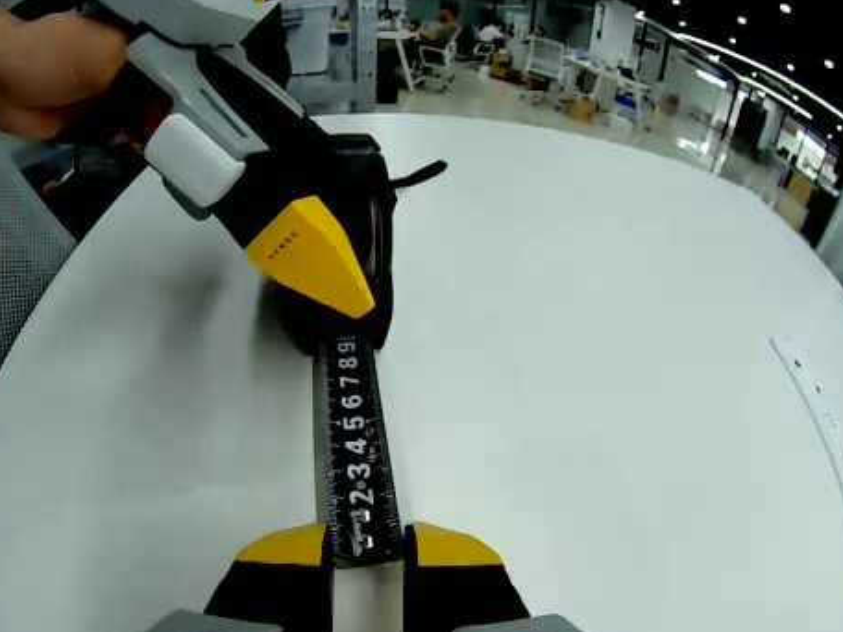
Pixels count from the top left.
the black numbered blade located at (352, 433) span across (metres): 0.024
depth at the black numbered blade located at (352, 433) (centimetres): 13.4
